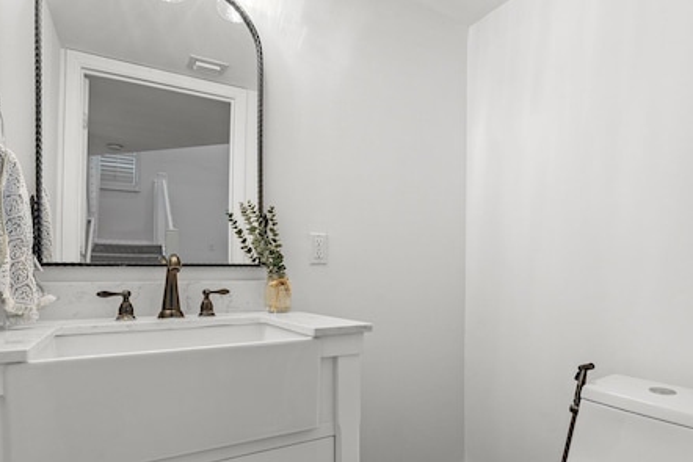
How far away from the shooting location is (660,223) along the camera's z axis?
1358 mm

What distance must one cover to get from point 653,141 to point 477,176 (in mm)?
749

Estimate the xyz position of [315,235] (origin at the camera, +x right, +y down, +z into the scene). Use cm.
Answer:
(-11, 2, 172)

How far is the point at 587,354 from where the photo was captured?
1545mm

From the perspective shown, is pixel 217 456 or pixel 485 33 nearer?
pixel 217 456

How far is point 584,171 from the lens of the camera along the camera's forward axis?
5.25 feet

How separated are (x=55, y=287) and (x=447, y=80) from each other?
66.9 inches

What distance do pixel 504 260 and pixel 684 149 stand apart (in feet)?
2.47

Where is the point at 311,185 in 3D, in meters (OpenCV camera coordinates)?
(-0.13, -0.16, 1.73)

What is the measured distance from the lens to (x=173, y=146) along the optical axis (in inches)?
59.6

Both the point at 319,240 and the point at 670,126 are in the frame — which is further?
the point at 319,240

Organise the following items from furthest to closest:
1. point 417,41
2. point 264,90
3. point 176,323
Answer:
point 417,41, point 264,90, point 176,323

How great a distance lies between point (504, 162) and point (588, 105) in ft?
1.31

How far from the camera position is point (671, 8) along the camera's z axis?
1.38 metres

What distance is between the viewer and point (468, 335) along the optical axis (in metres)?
2.04

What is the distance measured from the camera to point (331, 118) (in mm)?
1792

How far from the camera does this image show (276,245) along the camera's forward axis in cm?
156

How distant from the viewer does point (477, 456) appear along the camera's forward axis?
6.34 ft

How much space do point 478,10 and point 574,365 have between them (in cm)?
153

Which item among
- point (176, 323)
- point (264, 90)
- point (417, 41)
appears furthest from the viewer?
point (417, 41)

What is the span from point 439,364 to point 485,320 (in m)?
0.28

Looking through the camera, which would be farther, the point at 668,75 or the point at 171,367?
the point at 668,75

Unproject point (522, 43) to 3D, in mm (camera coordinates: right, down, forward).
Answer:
(718, -757, 1882)
